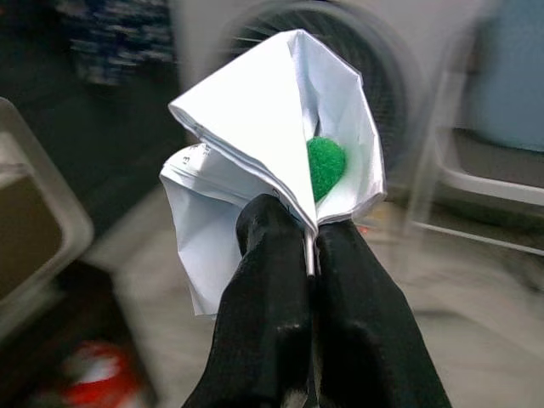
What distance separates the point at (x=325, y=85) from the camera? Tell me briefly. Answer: Depth: 10.8 cm.
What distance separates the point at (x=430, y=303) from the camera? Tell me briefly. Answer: Depth: 96.1 cm.
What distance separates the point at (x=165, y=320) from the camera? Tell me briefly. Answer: Depth: 91.8 cm.
